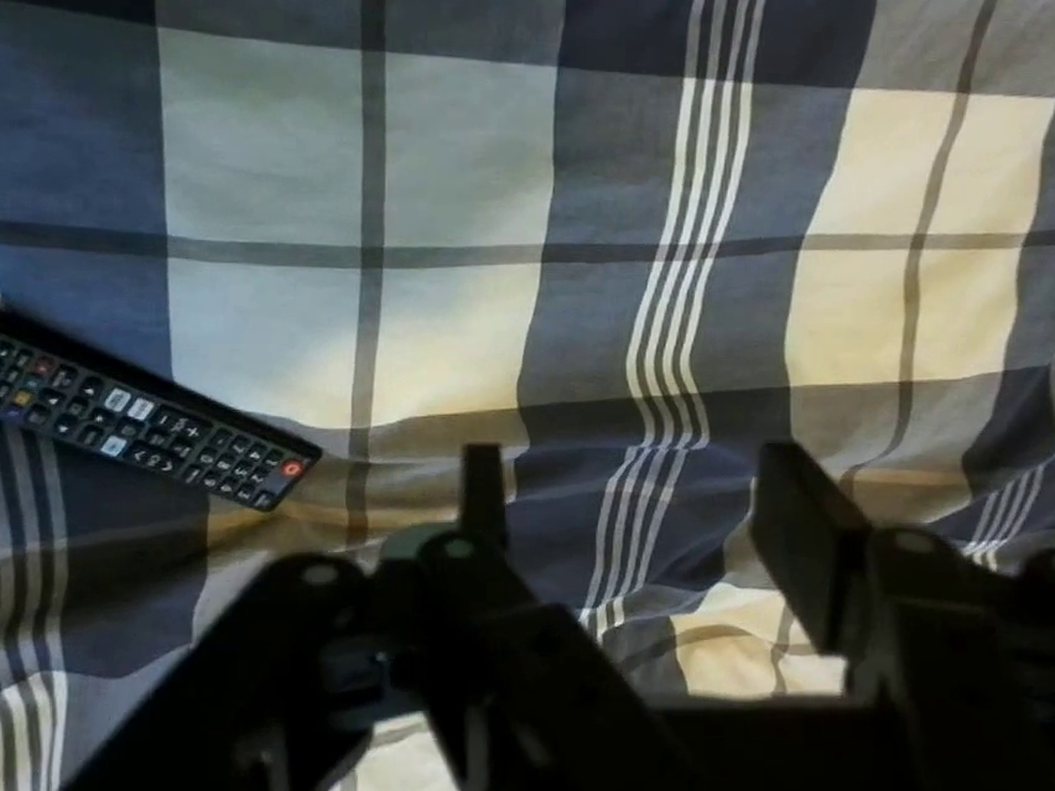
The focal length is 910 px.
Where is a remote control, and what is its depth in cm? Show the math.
Pixel: (6, 369)
Edge pixels: (87, 449), (122, 363)
Apparent size = sqrt((122 - 87)^2 + (449 - 363)^2) = 93 px
Actual size: about 3.9 cm
Distance from the camera = focal length * actual size / apparent size = 910 * 3.9 / 93 = 38.2 cm
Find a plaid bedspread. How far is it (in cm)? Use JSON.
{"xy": [629, 202], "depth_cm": 40.6}
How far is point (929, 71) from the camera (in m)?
0.45
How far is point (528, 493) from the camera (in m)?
0.46
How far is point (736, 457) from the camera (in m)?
0.48
